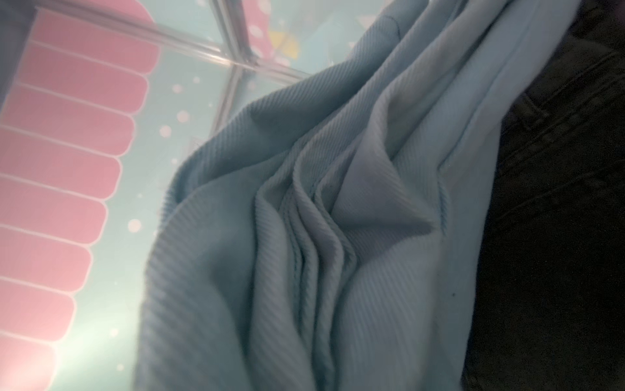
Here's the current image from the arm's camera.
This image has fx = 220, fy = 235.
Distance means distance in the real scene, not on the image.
Between pixel 82,54 and pixel 184,22, the distance is 0.278 m.
From the viewpoint of this photo, pixel 307,82 is 0.096 m away.
Pixel 182,118 sits 0.569 m from the camera.
